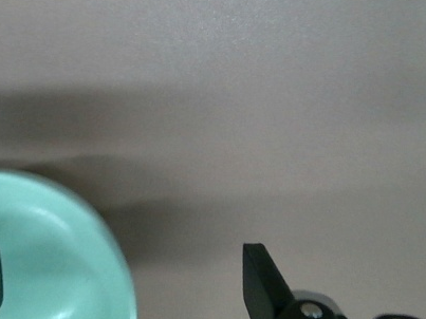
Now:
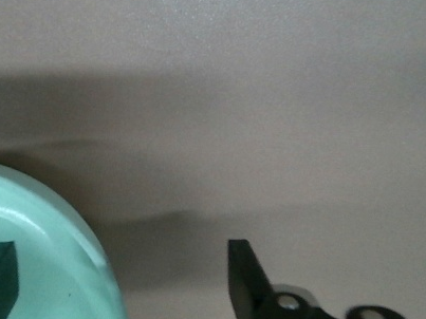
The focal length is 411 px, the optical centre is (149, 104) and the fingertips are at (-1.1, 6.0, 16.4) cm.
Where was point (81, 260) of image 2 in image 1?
[98, 251]
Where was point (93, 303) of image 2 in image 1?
[106, 286]
